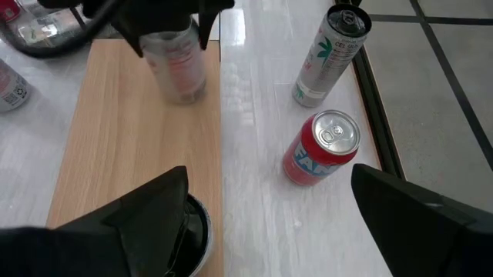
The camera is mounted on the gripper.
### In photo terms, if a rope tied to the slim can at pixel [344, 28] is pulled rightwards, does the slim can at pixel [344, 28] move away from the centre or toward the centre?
Away from the centre

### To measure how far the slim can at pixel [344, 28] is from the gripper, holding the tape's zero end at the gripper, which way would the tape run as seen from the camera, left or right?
Right

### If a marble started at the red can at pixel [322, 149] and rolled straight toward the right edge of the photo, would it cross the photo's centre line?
No

